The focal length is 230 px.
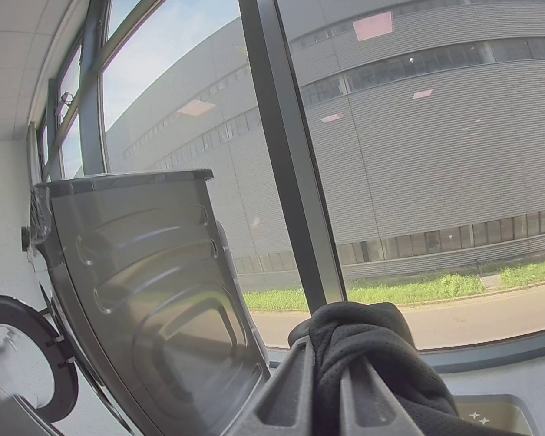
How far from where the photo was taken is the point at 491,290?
468 millimetres

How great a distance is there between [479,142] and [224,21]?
103.3 cm

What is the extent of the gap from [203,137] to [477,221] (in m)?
1.02

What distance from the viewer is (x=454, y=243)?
510 mm

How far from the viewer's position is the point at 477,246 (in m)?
0.47

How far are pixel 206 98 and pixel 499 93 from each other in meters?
1.01

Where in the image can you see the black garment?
(354,338)

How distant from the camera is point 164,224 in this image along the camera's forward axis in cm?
46.0

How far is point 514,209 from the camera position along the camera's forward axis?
0.40m

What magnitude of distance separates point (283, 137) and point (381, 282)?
539 millimetres

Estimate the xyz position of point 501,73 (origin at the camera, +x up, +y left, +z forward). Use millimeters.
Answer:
(408, -594, 342)

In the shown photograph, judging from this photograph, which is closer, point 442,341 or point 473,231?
point 473,231

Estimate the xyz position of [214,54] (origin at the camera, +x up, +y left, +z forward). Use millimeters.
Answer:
(665, 266, 817)

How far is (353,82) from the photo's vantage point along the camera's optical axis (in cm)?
56.2

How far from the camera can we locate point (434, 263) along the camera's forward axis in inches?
21.78

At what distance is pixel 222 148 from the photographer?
865 mm

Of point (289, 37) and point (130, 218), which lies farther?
point (289, 37)

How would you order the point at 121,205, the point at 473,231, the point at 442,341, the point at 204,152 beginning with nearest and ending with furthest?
the point at 121,205 → the point at 473,231 → the point at 442,341 → the point at 204,152
